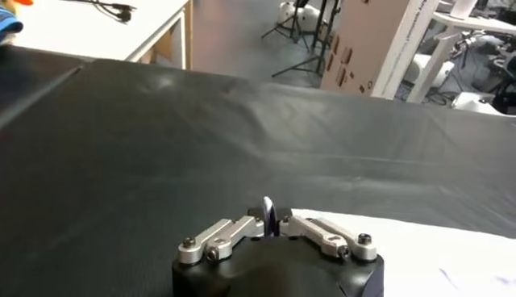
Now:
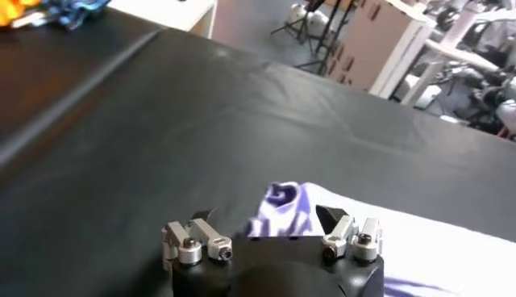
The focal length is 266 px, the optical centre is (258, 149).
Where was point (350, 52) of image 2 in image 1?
[346, 44]
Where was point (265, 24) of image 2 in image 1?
[255, 28]
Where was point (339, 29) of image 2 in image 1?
[332, 19]
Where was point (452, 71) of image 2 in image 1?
[466, 42]
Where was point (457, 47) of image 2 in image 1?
[471, 15]
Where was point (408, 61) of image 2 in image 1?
[415, 42]
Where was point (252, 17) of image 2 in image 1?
[241, 24]
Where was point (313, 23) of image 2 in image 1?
[304, 19]
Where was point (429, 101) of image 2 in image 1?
[443, 78]
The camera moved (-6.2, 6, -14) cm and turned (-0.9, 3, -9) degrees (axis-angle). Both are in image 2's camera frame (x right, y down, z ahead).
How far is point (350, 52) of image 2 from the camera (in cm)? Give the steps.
In image 1: (346, 44)
Lens distortion: small
Corrected for the turn = (346, 44) rotated by (0.9, -3, 9) degrees = (347, 55)
Shift in x = 347 - 350 = -3 px, too small to triangulate
Estimated depth: about 164.2 cm
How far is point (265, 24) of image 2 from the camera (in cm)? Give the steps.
In image 1: (255, 28)
Lens distortion: small
Corrected for the turn = (255, 28) rotated by (0.9, -3, 9) degrees = (260, 23)
Shift in x = 260 - 265 = -5 px, too small to triangulate
Estimated depth: about 353.0 cm
